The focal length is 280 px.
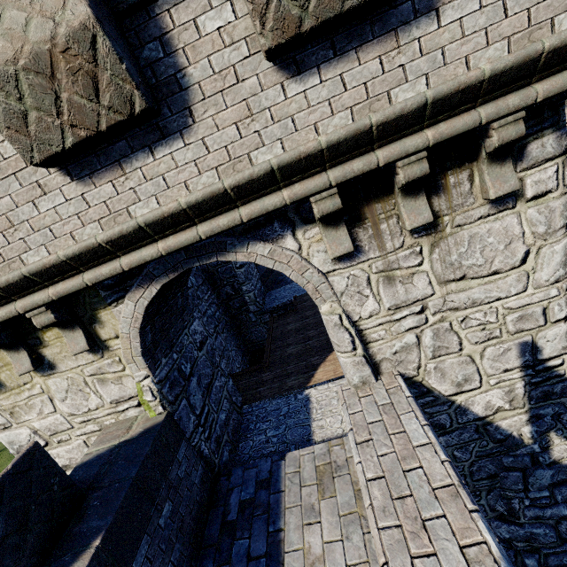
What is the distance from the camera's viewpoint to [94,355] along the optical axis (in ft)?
14.4

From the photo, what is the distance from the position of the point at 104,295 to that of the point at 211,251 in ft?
5.72

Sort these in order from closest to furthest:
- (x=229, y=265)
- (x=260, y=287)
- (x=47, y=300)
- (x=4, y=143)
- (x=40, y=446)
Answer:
(x=4, y=143)
(x=40, y=446)
(x=47, y=300)
(x=229, y=265)
(x=260, y=287)

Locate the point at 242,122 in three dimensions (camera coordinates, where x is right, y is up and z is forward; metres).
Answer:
(-0.41, 1.62, 2.86)

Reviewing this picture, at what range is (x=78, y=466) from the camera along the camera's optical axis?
411cm

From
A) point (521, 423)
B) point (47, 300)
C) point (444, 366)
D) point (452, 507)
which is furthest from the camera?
point (521, 423)

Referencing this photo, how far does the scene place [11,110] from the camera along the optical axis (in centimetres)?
248

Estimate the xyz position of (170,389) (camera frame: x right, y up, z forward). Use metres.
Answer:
(-1.88, -1.76, 4.72)

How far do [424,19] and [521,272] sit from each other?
10.6ft

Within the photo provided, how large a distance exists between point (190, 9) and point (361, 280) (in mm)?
3371

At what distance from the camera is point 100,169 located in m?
3.03

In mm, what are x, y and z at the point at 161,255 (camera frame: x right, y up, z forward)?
(-1470, 337, 3422)

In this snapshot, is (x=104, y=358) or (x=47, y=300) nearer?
(x=47, y=300)

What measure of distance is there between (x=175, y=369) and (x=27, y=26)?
4.54 m

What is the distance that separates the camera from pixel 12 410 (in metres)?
4.78

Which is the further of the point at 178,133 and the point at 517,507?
the point at 517,507

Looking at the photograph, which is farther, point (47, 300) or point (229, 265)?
point (229, 265)

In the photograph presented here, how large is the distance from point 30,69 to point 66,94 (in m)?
0.26

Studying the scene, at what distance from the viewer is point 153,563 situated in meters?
3.37

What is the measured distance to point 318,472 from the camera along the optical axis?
449 centimetres

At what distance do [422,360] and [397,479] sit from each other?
186cm

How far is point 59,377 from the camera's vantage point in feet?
14.9

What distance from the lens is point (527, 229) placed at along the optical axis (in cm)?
363
